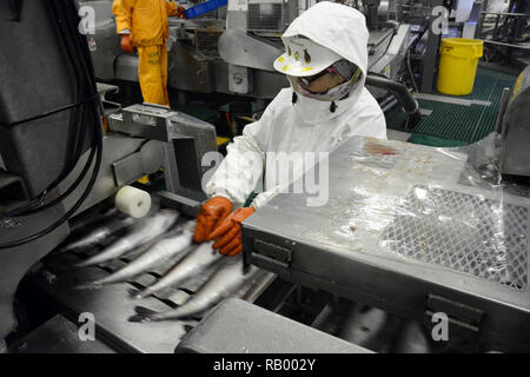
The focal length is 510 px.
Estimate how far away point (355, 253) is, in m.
1.304
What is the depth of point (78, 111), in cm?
156.4
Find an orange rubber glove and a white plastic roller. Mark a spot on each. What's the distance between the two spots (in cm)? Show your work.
Orange rubber glove: pixel (231, 232), depth: about 195.1 cm
White plastic roller: pixel (132, 202), depth: about 192.2 cm
Offset across the image: about 38.7 cm
Depth offset = 195.1 - 192.2 = 2.9 cm
Total distance = sqrt(offset across the image^2 + depth offset^2) = sqrt(38.7^2 + 2.9^2) = 38.8 cm
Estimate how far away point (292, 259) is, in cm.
137.2
